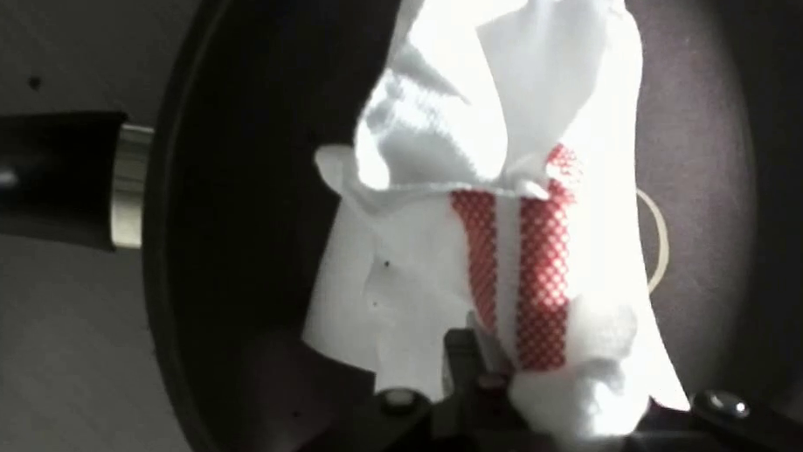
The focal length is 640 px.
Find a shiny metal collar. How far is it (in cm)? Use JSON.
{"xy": [128, 187], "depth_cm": 19.2}
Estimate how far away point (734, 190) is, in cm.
25.4
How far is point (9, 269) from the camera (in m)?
0.245
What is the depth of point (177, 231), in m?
0.194
